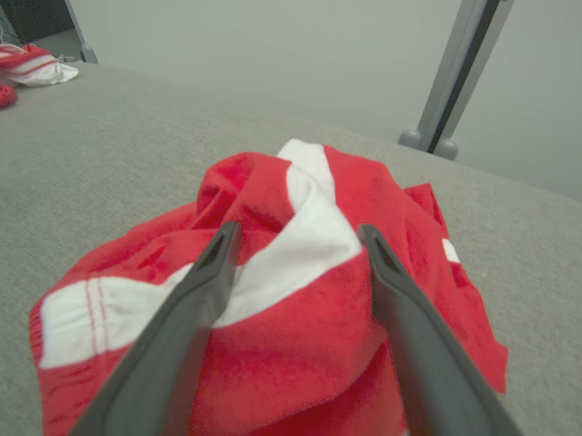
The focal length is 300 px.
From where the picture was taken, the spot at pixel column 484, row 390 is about 54 mm away.
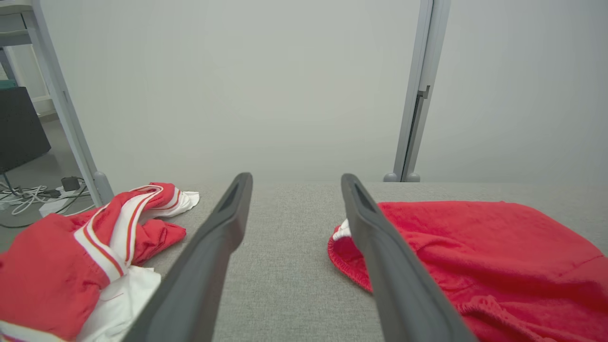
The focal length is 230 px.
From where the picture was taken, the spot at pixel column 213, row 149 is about 715 mm away.
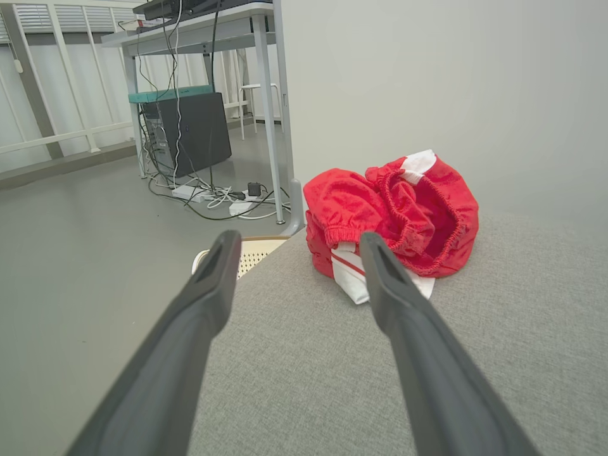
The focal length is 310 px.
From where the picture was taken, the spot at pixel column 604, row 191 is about 592 mm away.
